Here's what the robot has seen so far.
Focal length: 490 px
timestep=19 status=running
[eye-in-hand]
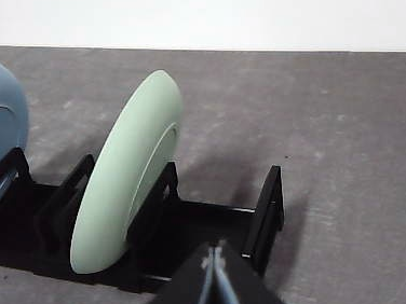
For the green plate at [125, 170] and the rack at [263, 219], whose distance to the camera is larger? rack
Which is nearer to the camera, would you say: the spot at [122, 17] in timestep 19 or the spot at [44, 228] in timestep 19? spot at [44, 228] in timestep 19
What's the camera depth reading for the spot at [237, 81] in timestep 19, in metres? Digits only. 0.755
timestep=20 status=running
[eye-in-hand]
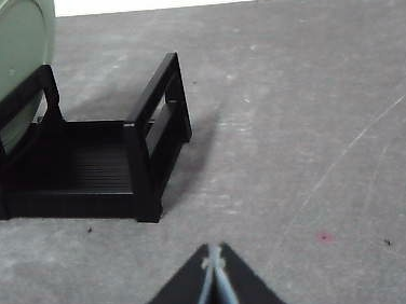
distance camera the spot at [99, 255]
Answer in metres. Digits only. 0.317
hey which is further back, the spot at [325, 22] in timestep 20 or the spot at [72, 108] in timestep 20 spot at [325, 22] in timestep 20
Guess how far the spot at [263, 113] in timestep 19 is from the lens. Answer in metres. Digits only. 0.674
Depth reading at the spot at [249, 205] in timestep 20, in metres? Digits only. 0.337
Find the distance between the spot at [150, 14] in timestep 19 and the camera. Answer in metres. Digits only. 0.868
